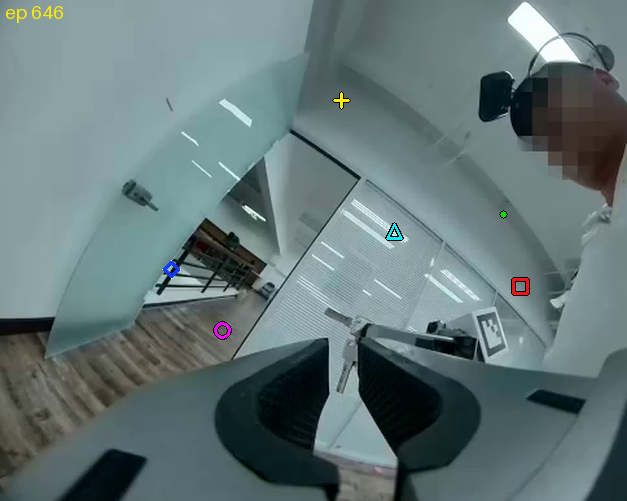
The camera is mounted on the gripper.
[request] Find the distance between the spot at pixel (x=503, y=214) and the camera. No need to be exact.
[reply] ~1.8m
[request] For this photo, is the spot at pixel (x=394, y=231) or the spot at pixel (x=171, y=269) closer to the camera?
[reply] the spot at pixel (x=394, y=231)
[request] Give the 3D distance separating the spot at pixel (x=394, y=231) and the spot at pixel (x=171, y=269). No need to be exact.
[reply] ~2.4m
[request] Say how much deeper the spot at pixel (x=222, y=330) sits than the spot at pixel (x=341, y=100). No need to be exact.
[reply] ~1.1m
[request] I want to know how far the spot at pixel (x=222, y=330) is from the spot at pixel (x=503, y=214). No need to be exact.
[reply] ~4.3m
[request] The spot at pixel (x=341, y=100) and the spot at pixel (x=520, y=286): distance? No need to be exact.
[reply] ~3.2m
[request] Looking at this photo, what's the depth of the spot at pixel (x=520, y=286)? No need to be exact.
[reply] ~1.7m
